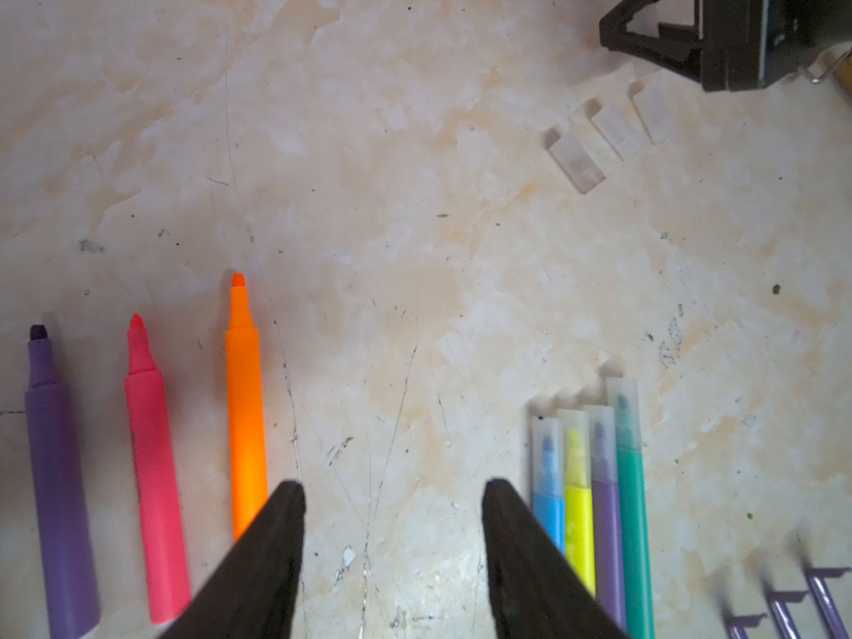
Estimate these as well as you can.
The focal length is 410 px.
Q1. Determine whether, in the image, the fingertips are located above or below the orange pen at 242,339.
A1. Below.

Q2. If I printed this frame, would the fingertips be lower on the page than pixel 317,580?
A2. No.

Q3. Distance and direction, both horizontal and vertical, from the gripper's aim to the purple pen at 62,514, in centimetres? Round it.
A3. 13 cm left, 7 cm down.

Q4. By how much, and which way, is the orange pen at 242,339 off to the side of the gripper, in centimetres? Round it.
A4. 7 cm left.

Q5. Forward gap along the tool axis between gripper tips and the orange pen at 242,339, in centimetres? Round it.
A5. 9 cm.

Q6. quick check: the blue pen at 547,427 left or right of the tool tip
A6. Right.

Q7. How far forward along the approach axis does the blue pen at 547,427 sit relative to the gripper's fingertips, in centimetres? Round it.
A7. 9 cm.

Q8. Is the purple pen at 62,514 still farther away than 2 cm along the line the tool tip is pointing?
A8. Yes.

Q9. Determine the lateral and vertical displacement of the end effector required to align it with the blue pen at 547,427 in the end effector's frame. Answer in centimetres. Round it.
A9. 8 cm right, 7 cm down.

